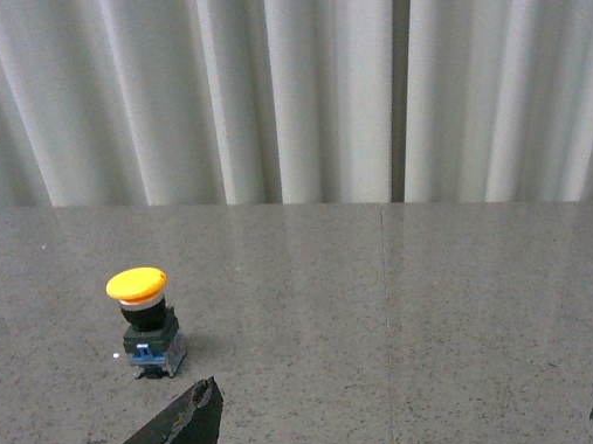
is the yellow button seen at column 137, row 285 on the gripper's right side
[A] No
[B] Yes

[A]

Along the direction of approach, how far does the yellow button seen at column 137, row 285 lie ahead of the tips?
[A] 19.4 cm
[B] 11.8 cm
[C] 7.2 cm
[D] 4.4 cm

[A]

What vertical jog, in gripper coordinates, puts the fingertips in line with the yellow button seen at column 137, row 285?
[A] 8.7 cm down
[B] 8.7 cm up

[A]

